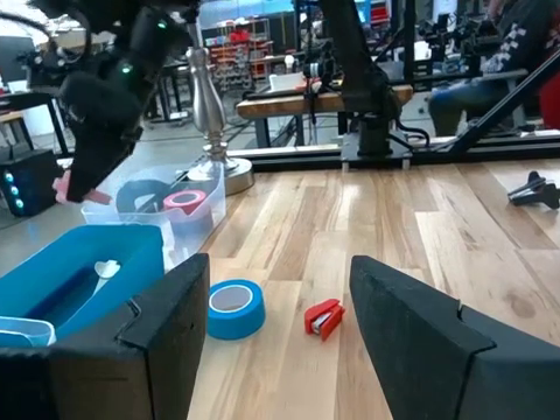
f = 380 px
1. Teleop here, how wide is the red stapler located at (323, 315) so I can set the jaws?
1.1 in
